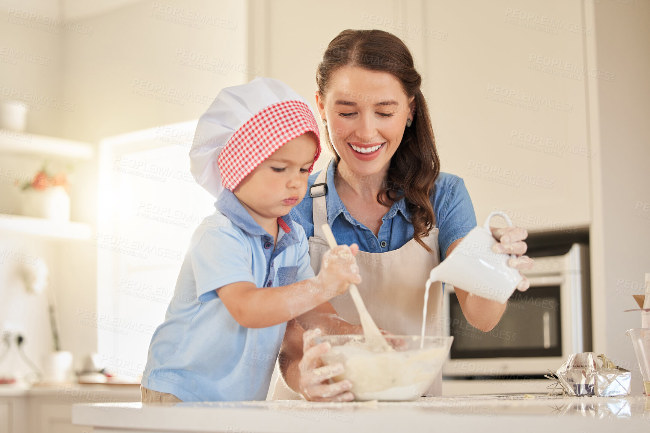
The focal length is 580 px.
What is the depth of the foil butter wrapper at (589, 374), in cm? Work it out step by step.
Edges: (556, 373), (630, 375)
True size ~ 12.3 cm
Size in the image = sqrt((630 - 556)**2 + (375 - 373)**2) = 74 px
Depth = focal length * true size / size in the image = 580 * 12.3 / 74 = 96.4 cm
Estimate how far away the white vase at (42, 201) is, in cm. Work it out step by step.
Edges: (21, 203), (70, 203)
True size ~ 26.8 cm
Size in the image = 70 - 21 = 49 px
Depth = focal length * true size / size in the image = 580 * 26.8 / 49 = 317.2 cm
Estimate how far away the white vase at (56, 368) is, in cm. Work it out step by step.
Edges: (58, 350), (58, 383)
True size ~ 17.1 cm
Size in the image = 383 - 350 = 33 px
Depth = focal length * true size / size in the image = 580 * 17.1 / 33 = 300.5 cm
